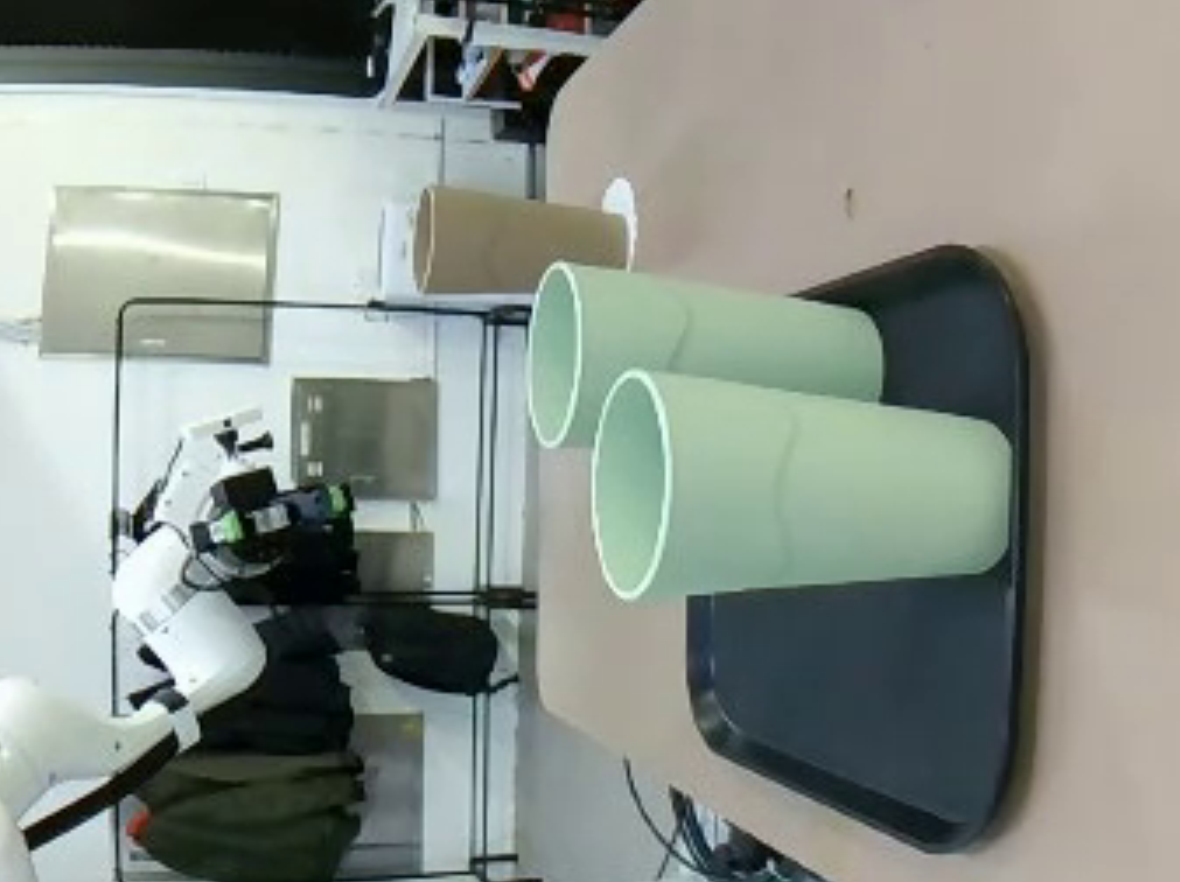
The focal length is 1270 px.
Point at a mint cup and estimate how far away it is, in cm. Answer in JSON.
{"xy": [730, 484], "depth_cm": 44.4}
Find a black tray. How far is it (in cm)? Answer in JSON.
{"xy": [870, 694], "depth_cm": 61.3}
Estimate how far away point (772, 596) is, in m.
0.722
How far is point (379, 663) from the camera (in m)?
4.151
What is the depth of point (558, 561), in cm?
113.8
